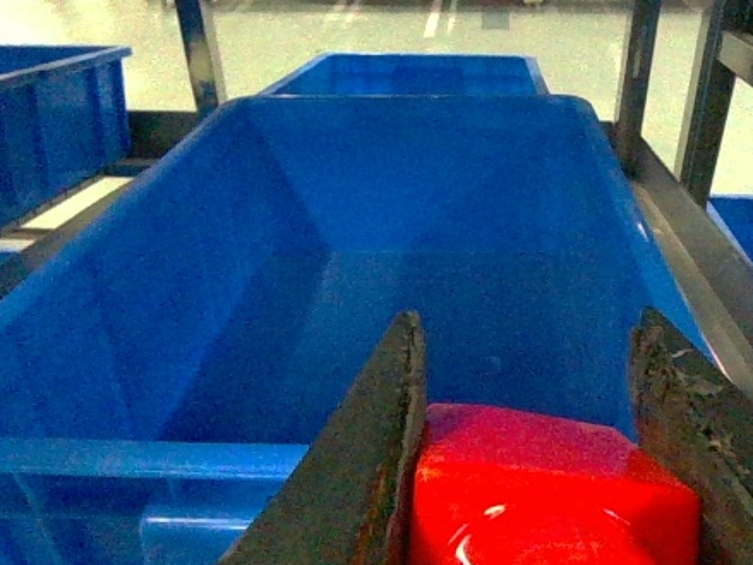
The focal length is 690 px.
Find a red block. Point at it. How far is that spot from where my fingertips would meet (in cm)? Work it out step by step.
Where the fingertips would meet: pixel (527, 343), depth ≈ 10.1 cm
Red block: pixel (553, 514), depth ≈ 6.9 cm
Ahead = object depth - fingertip depth = 6.9 - 10.1 = -3.2 cm
Right of the fingertips ≈ 0.0 cm
Down from the fingertips ≈ 1.0 cm
Distance = sqrt(ahead^2 + right^2 + down^2) = sqrt((-3.2)^2 + 0.0^2 + 1.0^2) = 3.4 cm
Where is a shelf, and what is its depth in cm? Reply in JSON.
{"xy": [702, 127], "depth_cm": 101.3}
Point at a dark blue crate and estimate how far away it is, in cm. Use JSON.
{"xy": [337, 258], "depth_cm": 68.5}
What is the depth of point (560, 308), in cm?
59.6
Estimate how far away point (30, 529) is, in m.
0.259
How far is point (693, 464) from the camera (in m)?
0.076
